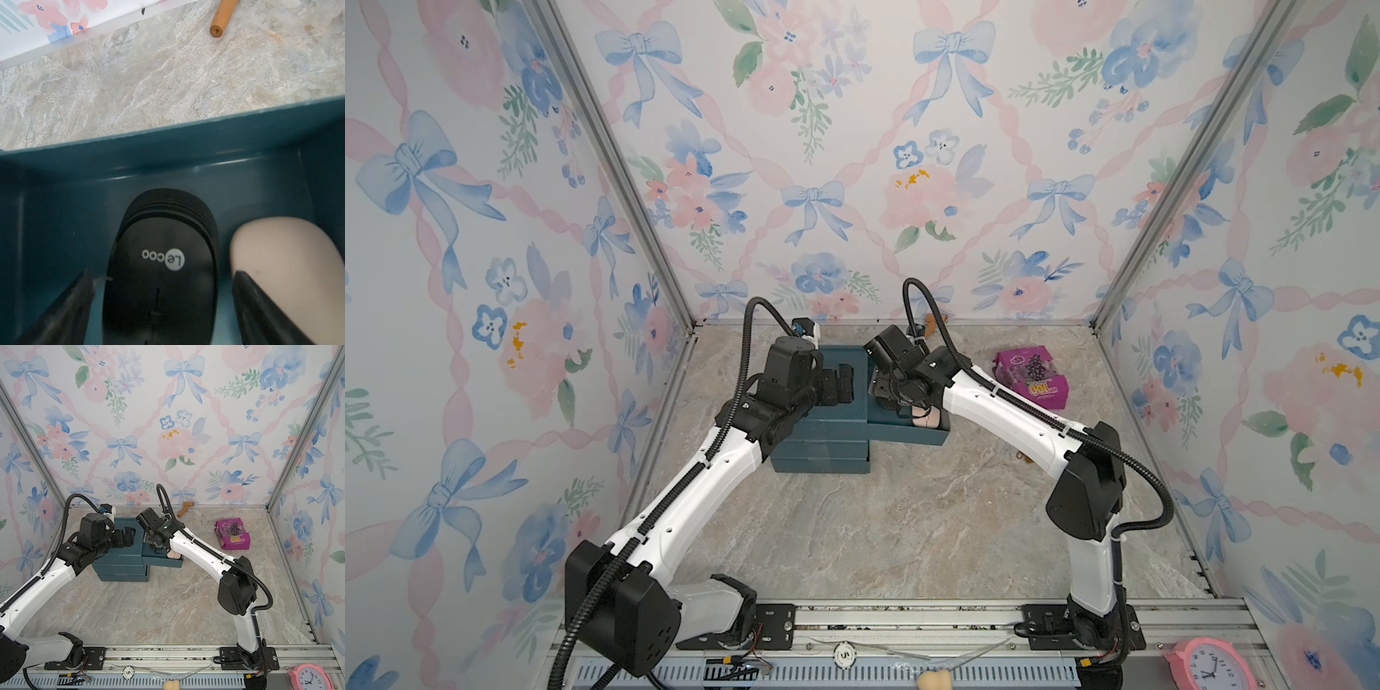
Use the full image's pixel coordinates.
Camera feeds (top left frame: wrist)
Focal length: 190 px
**Question:** Straight-line distance, gripper fingertips to the black Lecoo mouse near (163,268) (meters)?
**Answer:** 0.007m

